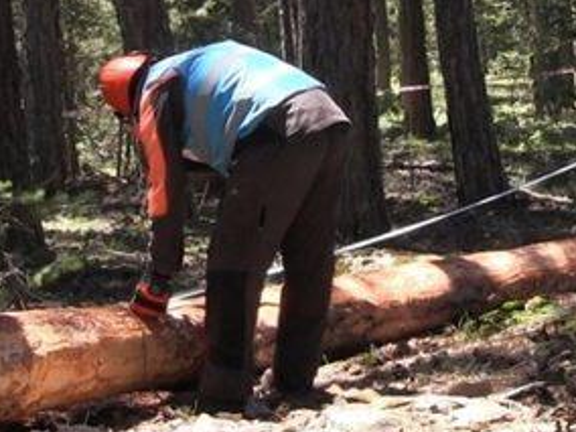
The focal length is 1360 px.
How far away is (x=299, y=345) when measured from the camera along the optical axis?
6128 mm

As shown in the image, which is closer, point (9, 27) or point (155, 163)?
point (155, 163)

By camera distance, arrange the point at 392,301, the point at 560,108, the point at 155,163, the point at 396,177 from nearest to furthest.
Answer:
the point at 155,163 < the point at 392,301 < the point at 396,177 < the point at 560,108

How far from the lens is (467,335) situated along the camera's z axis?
289 inches

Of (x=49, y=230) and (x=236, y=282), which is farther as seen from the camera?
(x=49, y=230)

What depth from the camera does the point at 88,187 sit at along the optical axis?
17.8 m

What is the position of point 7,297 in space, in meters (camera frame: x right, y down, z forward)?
(-1.61, 0.47, 7.94)

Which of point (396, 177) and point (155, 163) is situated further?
point (396, 177)

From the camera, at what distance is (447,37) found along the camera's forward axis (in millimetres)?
14513

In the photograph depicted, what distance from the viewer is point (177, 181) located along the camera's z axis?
5.62 meters

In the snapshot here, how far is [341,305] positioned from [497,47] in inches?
1206

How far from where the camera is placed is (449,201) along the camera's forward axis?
15.3 metres

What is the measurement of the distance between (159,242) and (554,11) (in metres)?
17.6

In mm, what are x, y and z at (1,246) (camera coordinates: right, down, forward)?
(-1682, 178, 8098)

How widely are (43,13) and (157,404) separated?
12027mm

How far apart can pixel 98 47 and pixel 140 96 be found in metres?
17.6

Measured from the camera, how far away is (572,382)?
5943 millimetres

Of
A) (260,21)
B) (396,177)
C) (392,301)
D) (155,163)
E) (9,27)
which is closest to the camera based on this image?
(155,163)

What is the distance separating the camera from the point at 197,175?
6005 millimetres

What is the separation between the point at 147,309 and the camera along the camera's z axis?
19.2 feet

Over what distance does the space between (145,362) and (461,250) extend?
6358mm

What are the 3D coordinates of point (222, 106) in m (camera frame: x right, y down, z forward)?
(-0.27, -0.45, 5.67)

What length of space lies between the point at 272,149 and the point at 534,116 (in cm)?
1991
